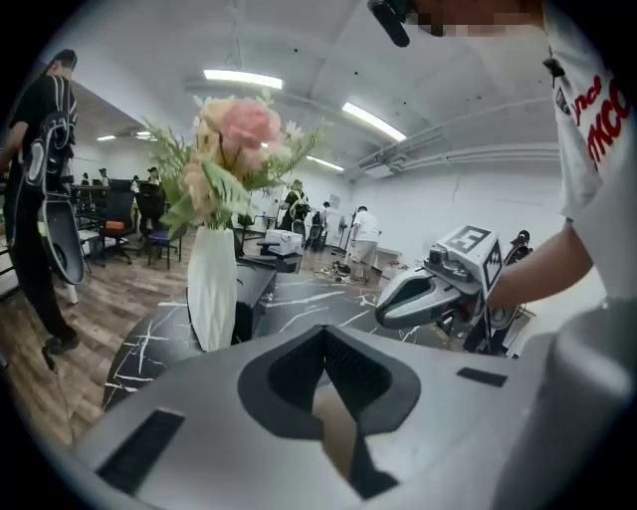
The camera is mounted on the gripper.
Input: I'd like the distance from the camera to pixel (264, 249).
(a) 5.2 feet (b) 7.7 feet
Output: (a) 5.2 feet
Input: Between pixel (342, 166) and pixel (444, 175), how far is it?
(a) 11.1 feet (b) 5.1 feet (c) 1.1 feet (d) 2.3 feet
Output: (a) 11.1 feet
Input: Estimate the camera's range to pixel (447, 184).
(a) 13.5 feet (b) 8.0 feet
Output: (b) 8.0 feet
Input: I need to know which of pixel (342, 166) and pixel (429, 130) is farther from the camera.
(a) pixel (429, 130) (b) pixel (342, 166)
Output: (b) pixel (342, 166)
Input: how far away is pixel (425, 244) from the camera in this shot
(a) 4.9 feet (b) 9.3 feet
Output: (b) 9.3 feet
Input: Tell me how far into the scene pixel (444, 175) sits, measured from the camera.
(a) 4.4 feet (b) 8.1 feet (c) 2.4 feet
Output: (b) 8.1 feet
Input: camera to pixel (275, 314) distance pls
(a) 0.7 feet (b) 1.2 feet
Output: (b) 1.2 feet
